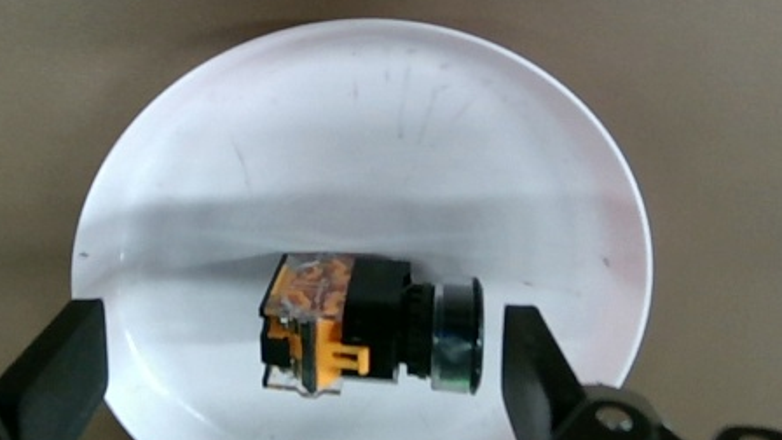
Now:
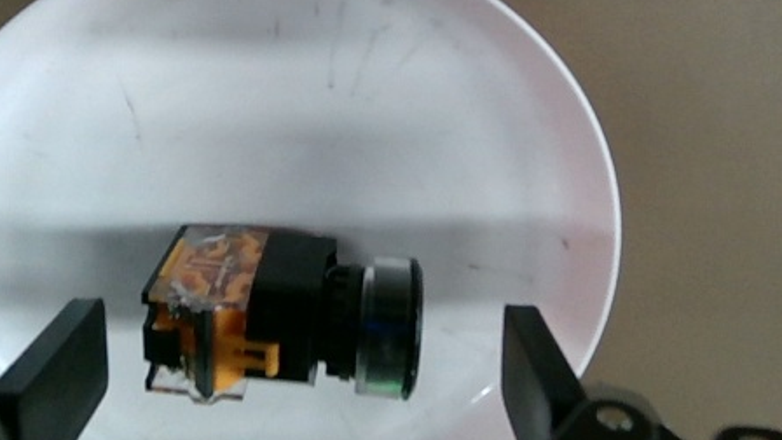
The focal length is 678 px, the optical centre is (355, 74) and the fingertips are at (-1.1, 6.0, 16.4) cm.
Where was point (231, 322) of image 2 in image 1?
[329, 331]
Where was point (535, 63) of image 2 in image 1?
[569, 114]
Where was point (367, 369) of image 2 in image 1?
[440, 368]
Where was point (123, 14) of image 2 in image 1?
[233, 88]
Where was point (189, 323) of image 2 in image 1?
[296, 332]
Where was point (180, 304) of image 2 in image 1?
[289, 317]
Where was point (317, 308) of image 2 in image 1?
[398, 319]
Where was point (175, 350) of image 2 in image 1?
[286, 354]
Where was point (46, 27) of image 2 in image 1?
[176, 102]
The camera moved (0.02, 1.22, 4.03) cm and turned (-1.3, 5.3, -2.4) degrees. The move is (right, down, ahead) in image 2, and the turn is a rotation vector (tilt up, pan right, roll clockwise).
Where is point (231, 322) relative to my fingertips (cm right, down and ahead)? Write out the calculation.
Same point in image 1: (329, 331)
Lens distortion: small
Without the rotation = (329, 331) rotated by (1.3, -5.3, 2.4) degrees = (256, 313)
Shift in x = 256 − 231 = 25 px
Pixels from centre = 256 − 355 = -99 px
Depth = (focal length × move right − pixels from centre × move ahead) ÷ shift = (678 × 0.02 − (-99) × 4.03) ÷ 25 = (13.56 − (-398.97)) ÷ 25 = 412.53 ÷ 25 = 16.5 cm
Right of the camera = (x − centre x) × depth ÷ focal length = (231 − 355) × 16.5 ÷ 678 = -3.0 cm
Down from the camera = (y − centre y) × depth ÷ focal length = (322 − 74) × 16.5 ÷ 678 = 6.0 cm
Offset = (right, down, depth) − fingertips = (-3.0, 6.0, 16.5) − (-1.1, 6.0, 16.4) = (-1.9, 0.0, 0.1) cm
Between the fingers? yes
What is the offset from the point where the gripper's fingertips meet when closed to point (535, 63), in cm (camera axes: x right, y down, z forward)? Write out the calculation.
Same point in image 1: (569, 114)
Lens distortion: small
Without the rotation = (569, 114) rotated by (1.3, -5.3, 2.4) degrees = (500, 105)
Shift in y = 105 − 63 = 42 px
Pixels from centre = 105 − 74 = 31 px
Depth = (focal length × move down − pixels from centre × move ahead) ÷ shift = (678 × 1.22 − 31 × 4.03) ÷ 42 = (827.16 − 124.93) ÷ 42 = 702.23 ÷ 42 = 16.7 cm
Right of the camera = (x − centre x) × depth ÷ focal length = (535 − 355) × 16.7 ÷ 678 = 4.4 cm
Down from the camera = (y − centre y) × depth ÷ focal length = (63 − 74) × 16.7 ÷ 678 = -0.3 cm
Offset = (right, down, depth) − fingertips = (4.4, -0.3, 16.7) − (-1.1, 6.0, 16.4) = (5.5, -6.3, 0.3) cm
Between the fingers? no
